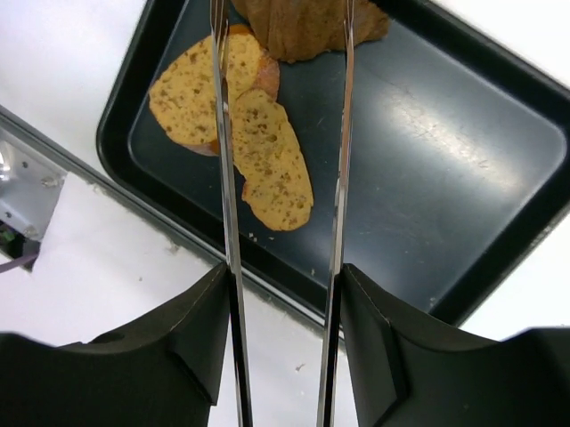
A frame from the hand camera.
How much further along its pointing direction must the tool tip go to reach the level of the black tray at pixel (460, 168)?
About 0.122 m, forward only.

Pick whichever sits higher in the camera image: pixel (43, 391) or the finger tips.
In the camera image, the finger tips appear higher than pixel (43, 391).

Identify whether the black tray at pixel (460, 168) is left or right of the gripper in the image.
Confirmed: right.

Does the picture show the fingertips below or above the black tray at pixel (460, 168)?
The fingertips appear below the black tray at pixel (460, 168) in the picture.

